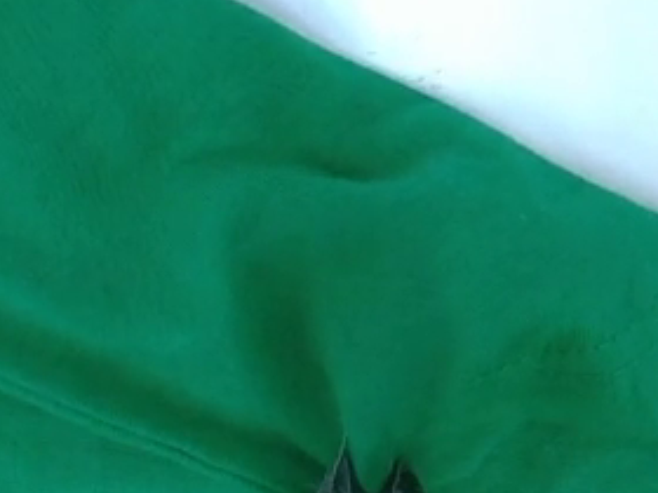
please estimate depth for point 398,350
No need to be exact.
about 144mm

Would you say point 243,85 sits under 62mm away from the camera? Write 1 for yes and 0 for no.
0

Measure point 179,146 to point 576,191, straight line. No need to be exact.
about 62mm

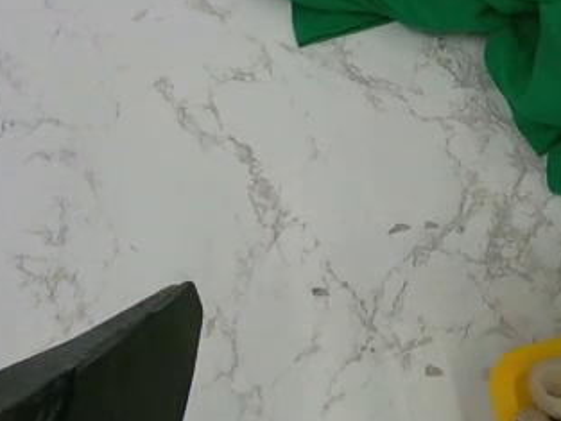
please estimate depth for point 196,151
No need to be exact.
about 509mm

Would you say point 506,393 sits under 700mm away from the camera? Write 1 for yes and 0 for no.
1

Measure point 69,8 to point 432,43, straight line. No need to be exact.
about 308mm

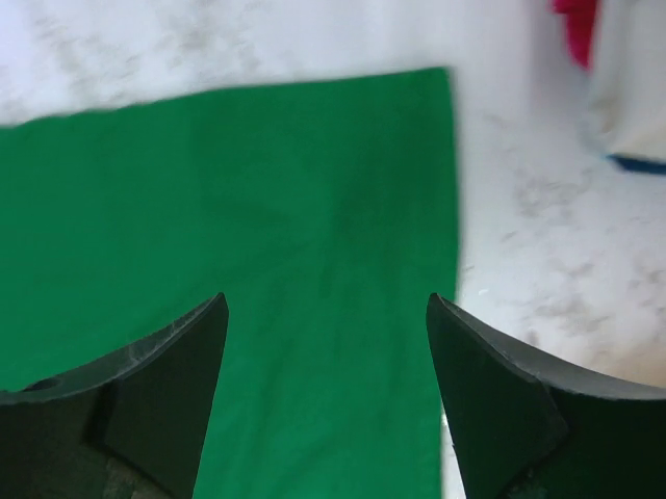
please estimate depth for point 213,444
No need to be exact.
about 276mm

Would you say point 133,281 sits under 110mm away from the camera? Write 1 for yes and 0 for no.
0

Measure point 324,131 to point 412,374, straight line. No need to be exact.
about 155mm

